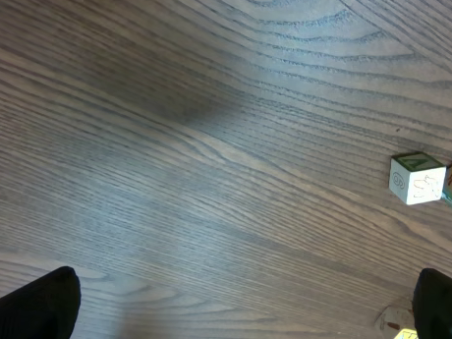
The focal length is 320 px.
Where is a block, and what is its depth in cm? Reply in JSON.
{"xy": [416, 172], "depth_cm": 24.5}
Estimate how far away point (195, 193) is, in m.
0.265
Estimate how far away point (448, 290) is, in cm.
7.9
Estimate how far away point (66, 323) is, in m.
0.087
